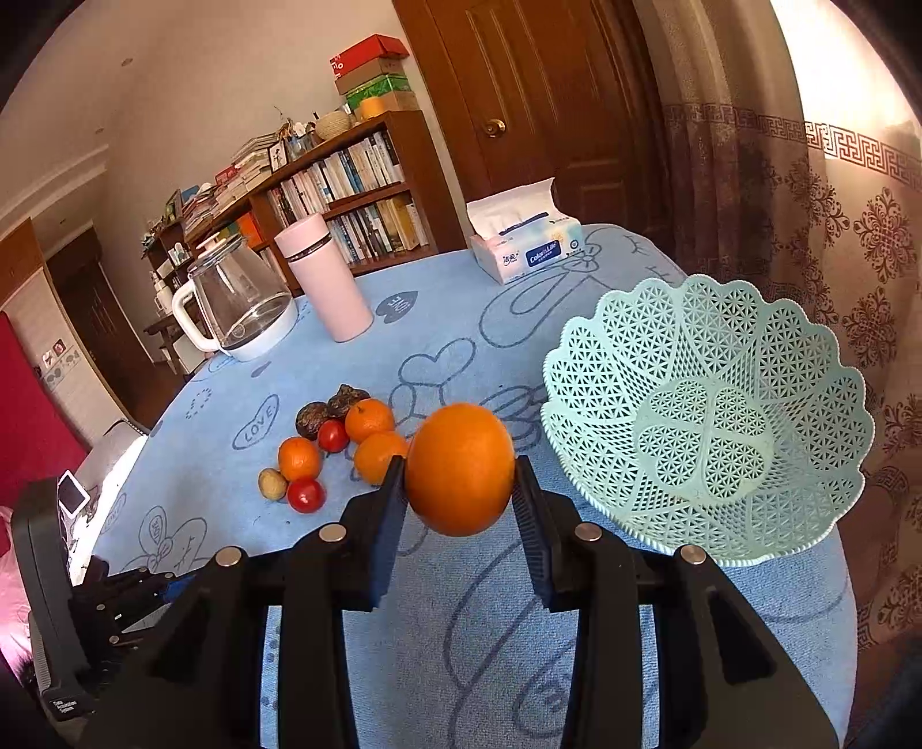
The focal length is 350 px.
Q1. Hey, in this wrist-cam shot, is the mint lattice basket at pixel (709, 417) down or up from the tissue box at pixel (523, 232)?
A1. down

Q2. To get the mint lattice basket at pixel (709, 417) over to the tissue box at pixel (523, 232), would it have to move closer to the camera or farther from the camera?
A2. farther

Q3. If the robot picked up the mint lattice basket at pixel (709, 417) and carried it over to the pink flask at pixel (312, 253), would it move up or down in the image?
A3. up

Q4. Is the pink flask at pixel (312, 253) at a smaller or larger distance from the camera than the mint lattice basket at pixel (709, 417)? Say closer or farther.
A4. farther

